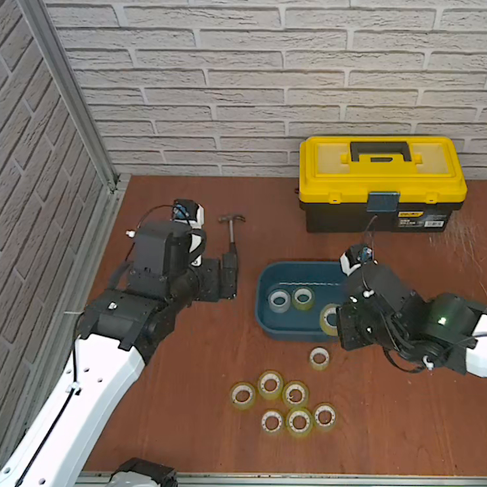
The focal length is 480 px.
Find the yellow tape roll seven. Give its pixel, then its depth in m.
(271, 421), 0.846 m
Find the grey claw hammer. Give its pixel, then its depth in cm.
(232, 220), 113.8 cm
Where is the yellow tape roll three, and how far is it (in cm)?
(271, 383), 89.0 cm
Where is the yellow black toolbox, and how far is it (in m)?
(346, 183), 1.007 m
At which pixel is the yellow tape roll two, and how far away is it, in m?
(241, 395), 0.879 m
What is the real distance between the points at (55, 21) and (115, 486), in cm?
85.3
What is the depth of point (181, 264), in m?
0.581
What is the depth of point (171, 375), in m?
0.907
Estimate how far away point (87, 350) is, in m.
0.486
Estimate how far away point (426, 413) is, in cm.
86.6
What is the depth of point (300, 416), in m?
0.849
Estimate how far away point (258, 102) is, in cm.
109.8
